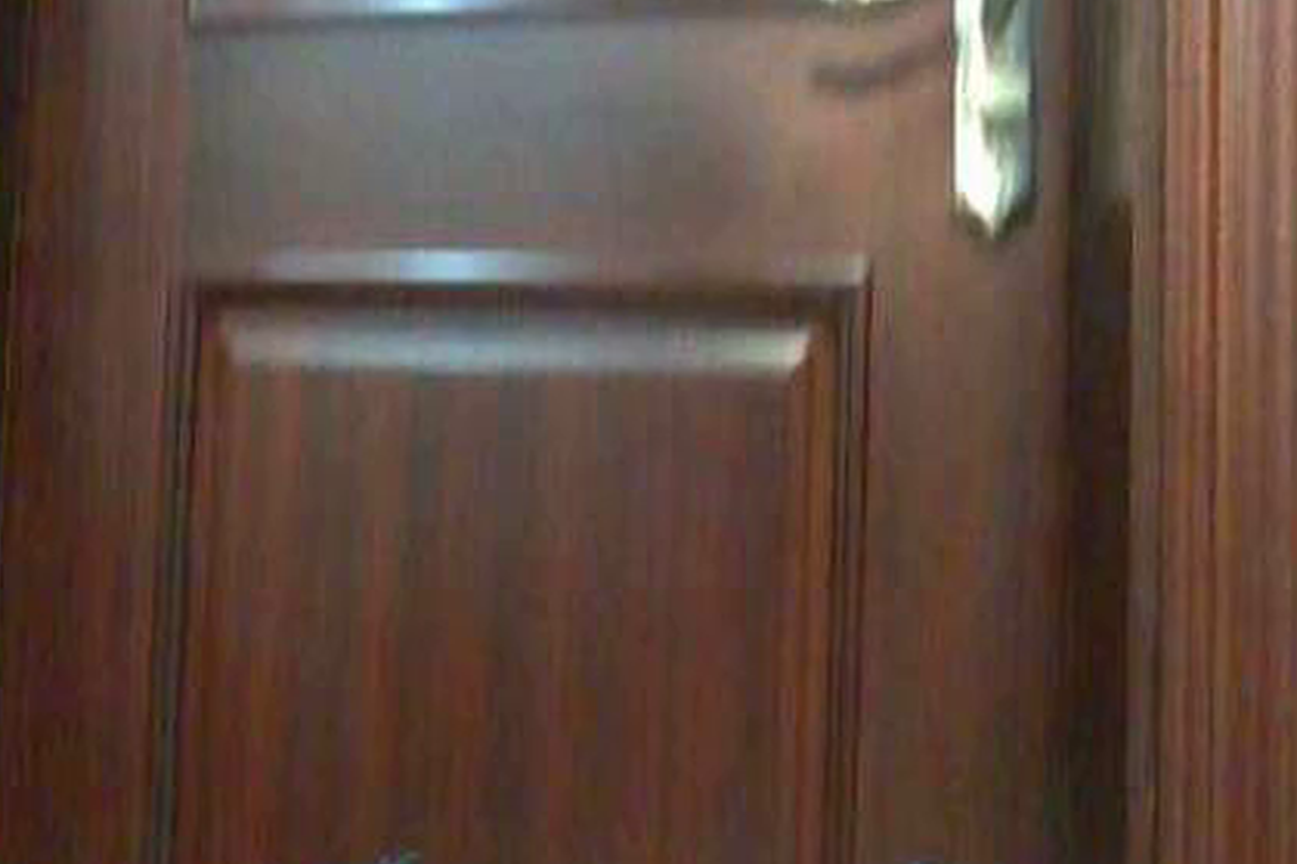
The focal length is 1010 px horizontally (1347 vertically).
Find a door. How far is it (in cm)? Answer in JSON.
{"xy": [537, 574], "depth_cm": 61.3}
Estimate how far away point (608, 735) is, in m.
0.60
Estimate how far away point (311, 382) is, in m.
0.64
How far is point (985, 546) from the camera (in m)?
0.58
